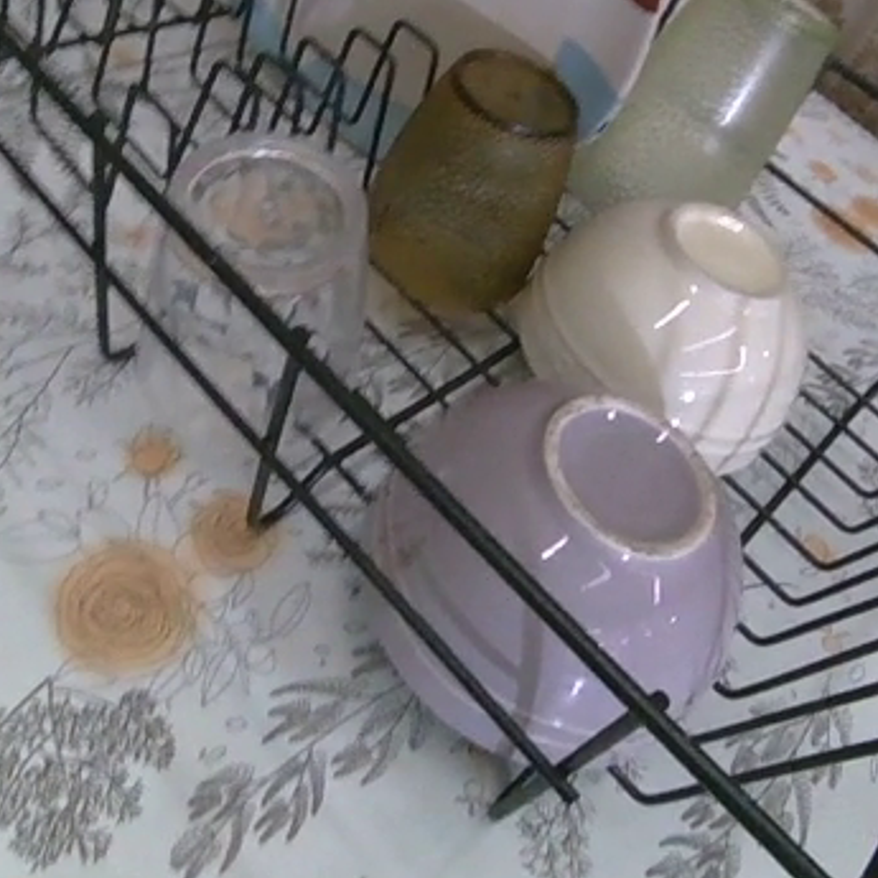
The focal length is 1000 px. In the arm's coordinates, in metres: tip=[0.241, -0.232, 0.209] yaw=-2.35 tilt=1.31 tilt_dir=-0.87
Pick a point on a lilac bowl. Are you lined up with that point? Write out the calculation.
Lilac bowl: pixel (581, 561)
Going straight down, the gripper lands: below the image
Gap right in the image: about 0.073 m
Gap up in the image: about 0.095 m
Image right, in the arm's axes = (cos(yaw), sin(yaw)) = (cos(-2.35), sin(-2.35)) = (-0.703, -0.711)
Image up, in the arm's axes = (-sin(yaw), cos(yaw)) = (0.711, -0.703)
Move = gap right * image right + gap up * image up = 0.073 * (-0.703, -0.711) + 0.095 * (0.711, -0.703) = (0.016, -0.119) m
Goal = tip + move = (0.241, -0.232) + (0.016, -0.119) = (0.257, -0.351) m
Distance to move = sqrt(0.016^2 + (-0.119)^2) = 0.120 m
Lined up (within 0.02 m)? 0.120 >= 0.02, so no
